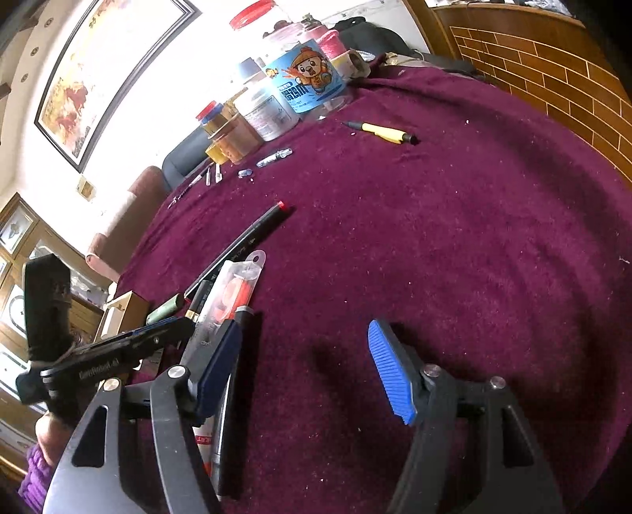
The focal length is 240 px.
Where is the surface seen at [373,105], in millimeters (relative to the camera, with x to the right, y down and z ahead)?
(93, -201, 264)

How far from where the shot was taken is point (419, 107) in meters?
0.21

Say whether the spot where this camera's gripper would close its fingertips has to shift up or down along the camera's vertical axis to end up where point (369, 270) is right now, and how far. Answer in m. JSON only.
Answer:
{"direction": "up", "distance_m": 0.030}

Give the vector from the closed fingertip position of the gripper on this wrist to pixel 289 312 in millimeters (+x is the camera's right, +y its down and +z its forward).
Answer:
(-10, 0, 35)

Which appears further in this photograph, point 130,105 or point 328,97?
point 130,105

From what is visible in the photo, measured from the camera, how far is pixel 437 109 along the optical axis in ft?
0.62

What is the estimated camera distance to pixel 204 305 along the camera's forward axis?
210 millimetres

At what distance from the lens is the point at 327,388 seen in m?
0.12

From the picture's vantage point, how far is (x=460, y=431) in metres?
0.07

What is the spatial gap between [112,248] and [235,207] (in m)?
1.38

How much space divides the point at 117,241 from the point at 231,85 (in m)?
1.26

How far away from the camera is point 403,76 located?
26.3 centimetres

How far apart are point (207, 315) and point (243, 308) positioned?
0.148 feet

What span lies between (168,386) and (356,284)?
0.12 m

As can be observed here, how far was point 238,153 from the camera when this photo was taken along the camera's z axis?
423 millimetres

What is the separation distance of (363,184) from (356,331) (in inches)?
4.98

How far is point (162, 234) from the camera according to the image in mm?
505

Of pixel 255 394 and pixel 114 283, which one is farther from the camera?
pixel 114 283

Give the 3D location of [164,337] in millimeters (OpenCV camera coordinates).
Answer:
(-115, 65, 171)

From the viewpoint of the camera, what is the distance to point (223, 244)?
0.28 metres

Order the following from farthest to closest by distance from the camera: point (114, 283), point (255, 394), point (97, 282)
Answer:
1. point (97, 282)
2. point (114, 283)
3. point (255, 394)

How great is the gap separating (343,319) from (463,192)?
0.12 m

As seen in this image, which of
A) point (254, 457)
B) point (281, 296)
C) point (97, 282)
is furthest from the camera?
point (97, 282)

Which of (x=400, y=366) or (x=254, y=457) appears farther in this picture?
(x=254, y=457)

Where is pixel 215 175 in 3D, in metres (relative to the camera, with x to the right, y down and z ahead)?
(-0.197, -0.188, 0.499)

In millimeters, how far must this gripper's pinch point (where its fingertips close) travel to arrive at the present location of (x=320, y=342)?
18

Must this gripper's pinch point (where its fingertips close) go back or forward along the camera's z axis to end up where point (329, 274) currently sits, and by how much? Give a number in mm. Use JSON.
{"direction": "forward", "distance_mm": 35}
